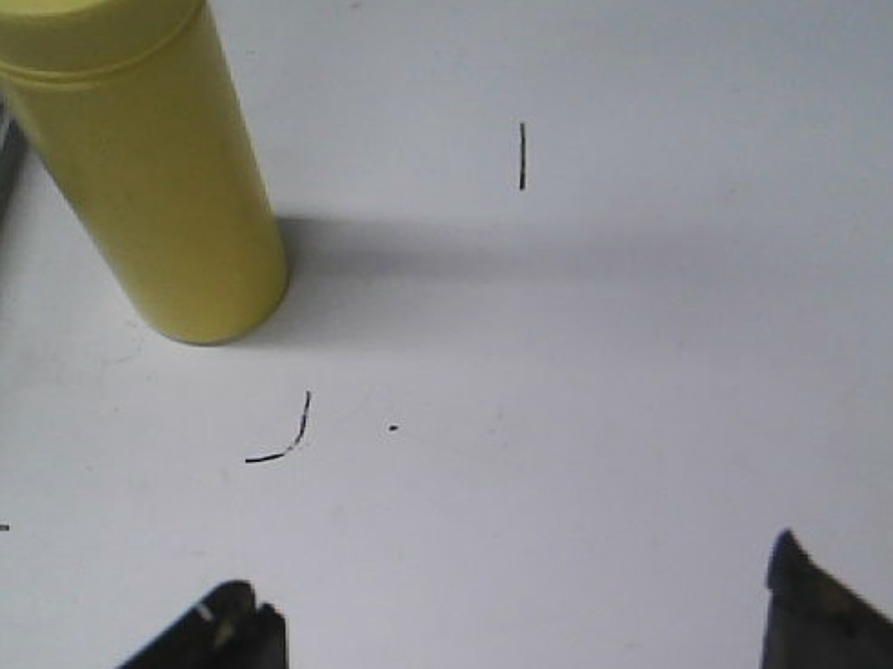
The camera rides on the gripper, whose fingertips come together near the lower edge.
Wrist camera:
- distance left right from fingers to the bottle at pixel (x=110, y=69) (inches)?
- Left 4.1in
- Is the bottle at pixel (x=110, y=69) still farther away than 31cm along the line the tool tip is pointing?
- No
